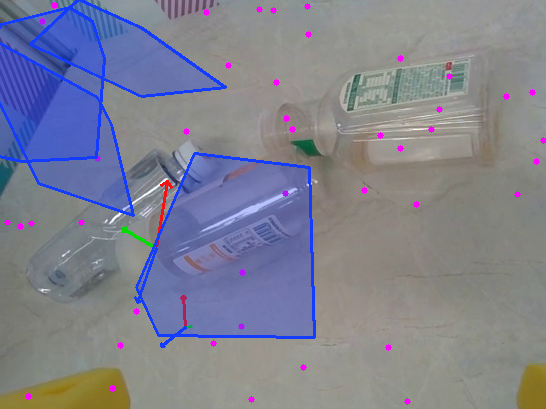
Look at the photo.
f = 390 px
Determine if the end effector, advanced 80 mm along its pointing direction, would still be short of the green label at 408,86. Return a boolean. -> True
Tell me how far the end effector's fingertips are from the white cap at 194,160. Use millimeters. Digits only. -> 265
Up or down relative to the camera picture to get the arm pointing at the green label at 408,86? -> up
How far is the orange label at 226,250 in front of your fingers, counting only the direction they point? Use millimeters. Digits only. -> 169
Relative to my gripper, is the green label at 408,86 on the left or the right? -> right
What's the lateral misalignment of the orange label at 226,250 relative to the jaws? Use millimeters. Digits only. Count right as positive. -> -63
